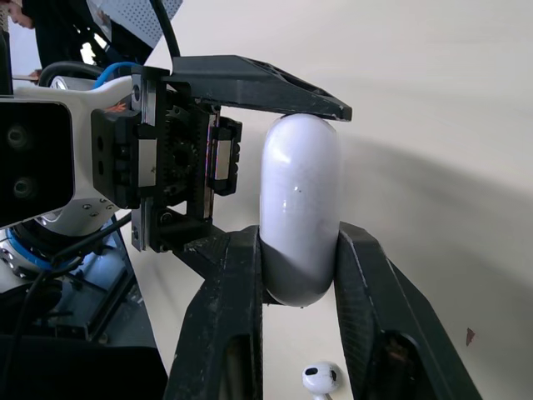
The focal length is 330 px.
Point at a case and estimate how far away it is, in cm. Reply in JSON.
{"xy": [301, 192], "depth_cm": 7.7}
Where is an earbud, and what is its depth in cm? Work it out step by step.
Location: (321, 379)
Endpoints: (302, 380), (342, 380)
Span in pixels = 342 - 302 = 40 px
Actual span ~ 2.0 cm
Depth = focal length * actual span / span in pixels = 330 * 2.0 / 40 = 16.5 cm
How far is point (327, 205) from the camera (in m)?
0.079
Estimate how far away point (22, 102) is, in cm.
11.2
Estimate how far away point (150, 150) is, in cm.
12.5
